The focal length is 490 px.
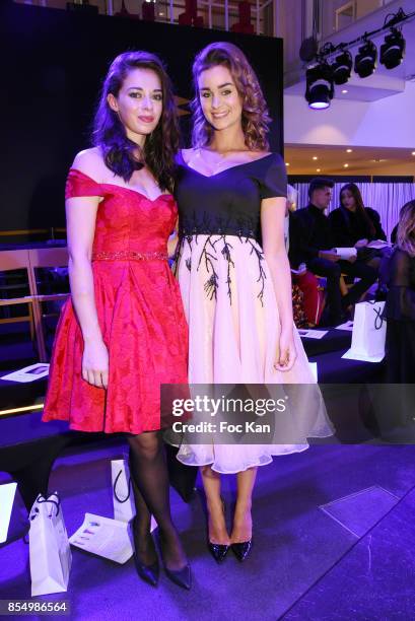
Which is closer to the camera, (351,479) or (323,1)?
(351,479)

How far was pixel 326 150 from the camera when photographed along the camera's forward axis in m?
8.45

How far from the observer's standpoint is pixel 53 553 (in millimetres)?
1581

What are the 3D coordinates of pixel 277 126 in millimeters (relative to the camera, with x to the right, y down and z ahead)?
(884, -2324, 6125)

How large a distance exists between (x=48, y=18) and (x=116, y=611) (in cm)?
522

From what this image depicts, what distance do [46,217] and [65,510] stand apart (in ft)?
12.3

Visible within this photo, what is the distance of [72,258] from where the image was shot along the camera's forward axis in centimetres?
137

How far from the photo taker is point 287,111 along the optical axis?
24.5 ft

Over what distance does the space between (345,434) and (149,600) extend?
154 cm

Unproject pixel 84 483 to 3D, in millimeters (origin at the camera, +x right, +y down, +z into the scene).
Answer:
(-587, 828, 2322)

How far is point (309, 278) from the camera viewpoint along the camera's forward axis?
4457mm

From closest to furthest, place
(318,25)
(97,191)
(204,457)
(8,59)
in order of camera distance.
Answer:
(97,191), (204,457), (8,59), (318,25)

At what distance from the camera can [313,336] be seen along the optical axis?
304 centimetres

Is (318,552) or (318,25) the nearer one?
(318,552)

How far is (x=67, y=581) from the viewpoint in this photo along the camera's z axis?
1.66 meters

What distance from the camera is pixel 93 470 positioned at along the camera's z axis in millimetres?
2447

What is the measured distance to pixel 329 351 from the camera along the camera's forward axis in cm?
304

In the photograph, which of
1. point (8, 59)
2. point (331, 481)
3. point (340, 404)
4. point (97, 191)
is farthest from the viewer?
point (8, 59)

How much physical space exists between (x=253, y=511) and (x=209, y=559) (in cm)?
36

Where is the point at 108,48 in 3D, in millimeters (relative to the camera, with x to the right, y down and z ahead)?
(-1047, -2761, 5109)

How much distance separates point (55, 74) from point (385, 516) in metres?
4.98

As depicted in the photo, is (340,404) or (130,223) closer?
(130,223)

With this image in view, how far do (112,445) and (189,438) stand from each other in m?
1.20
